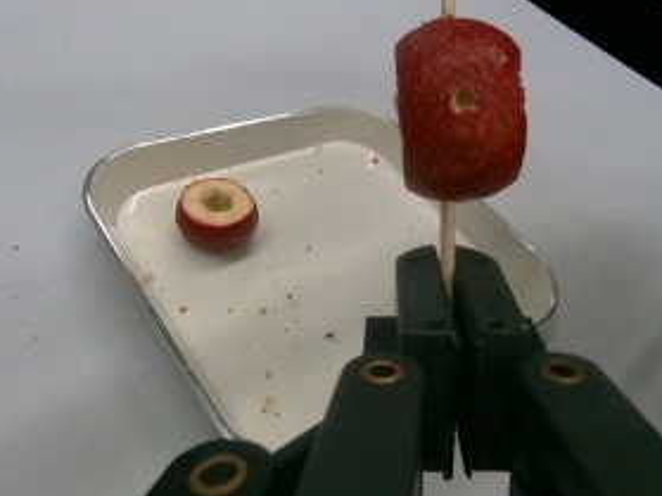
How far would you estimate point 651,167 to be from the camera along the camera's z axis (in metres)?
0.333

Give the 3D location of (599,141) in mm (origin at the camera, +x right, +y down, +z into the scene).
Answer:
(188, -75, 343)

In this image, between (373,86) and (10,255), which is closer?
(10,255)

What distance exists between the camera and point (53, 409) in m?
0.159

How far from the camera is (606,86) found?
0.413 m

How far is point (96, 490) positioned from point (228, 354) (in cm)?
5.3

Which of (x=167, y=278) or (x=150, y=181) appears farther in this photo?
(x=150, y=181)

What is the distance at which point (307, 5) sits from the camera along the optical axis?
1.280 feet

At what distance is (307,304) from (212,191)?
0.057 m

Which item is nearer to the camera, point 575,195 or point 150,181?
point 150,181

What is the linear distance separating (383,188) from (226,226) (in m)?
0.091

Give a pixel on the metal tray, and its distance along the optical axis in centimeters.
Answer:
(124,174), 21.4 centimeters

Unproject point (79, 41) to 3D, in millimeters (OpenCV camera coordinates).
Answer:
(-133, -110, 294)

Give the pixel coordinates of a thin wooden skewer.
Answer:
(447, 226)

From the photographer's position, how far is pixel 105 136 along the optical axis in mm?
246

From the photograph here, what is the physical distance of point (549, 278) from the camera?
210 mm

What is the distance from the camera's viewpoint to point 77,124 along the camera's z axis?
0.248m

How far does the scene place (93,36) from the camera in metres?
0.300

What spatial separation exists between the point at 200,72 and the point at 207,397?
208 mm
